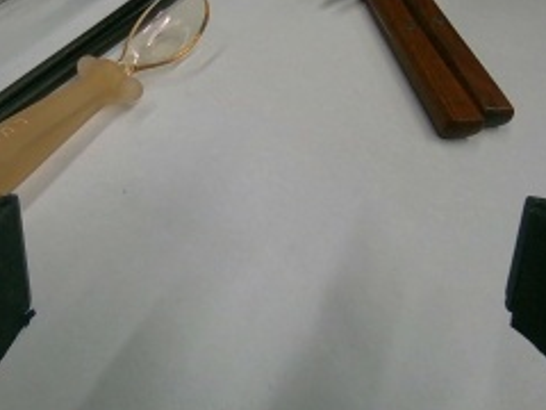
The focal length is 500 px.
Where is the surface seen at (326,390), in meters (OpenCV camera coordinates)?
(0.013, 0.048, 0.133)

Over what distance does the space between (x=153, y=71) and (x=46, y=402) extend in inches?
4.89

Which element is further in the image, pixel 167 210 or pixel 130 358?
pixel 167 210

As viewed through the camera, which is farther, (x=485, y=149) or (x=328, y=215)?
(x=485, y=149)

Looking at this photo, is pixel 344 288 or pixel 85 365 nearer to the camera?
pixel 85 365

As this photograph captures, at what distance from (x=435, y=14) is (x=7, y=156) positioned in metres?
0.20

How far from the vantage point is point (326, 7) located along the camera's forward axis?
0.24 metres

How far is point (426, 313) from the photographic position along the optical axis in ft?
0.50

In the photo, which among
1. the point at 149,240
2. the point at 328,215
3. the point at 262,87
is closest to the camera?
the point at 149,240

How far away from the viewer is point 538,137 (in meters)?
0.21

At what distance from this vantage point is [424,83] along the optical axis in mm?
205

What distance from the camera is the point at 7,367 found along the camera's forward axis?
0.12 meters

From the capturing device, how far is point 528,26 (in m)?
0.27

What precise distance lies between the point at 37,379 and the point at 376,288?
97 mm

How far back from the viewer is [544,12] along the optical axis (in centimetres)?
28.0

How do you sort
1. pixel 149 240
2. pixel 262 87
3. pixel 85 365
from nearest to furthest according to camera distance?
pixel 85 365 → pixel 149 240 → pixel 262 87

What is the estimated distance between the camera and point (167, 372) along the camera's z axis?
0.13 meters

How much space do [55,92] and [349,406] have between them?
0.13 metres

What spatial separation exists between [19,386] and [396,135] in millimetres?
153

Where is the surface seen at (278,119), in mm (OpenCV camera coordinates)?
(2, -33, 188)

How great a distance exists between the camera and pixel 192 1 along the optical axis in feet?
0.73

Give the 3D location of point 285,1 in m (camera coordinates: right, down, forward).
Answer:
(0.006, -0.099, 0.238)

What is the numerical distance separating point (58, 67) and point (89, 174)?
52 mm
